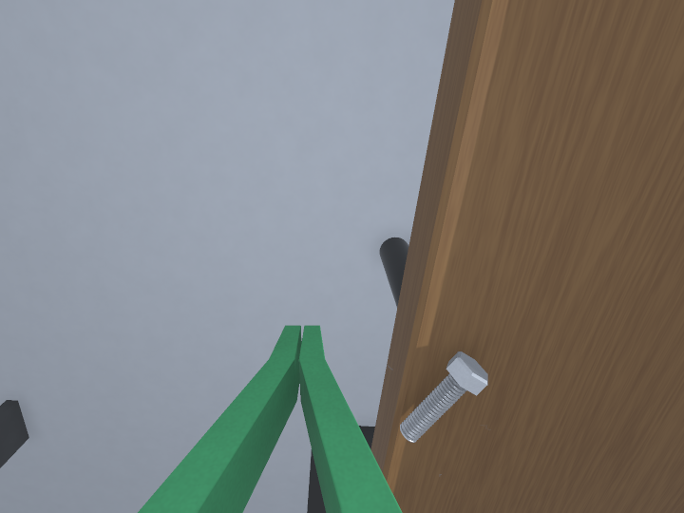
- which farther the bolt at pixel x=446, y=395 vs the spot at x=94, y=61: The spot at x=94, y=61
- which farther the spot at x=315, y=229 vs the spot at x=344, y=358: The spot at x=344, y=358
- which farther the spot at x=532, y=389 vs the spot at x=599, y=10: The spot at x=532, y=389
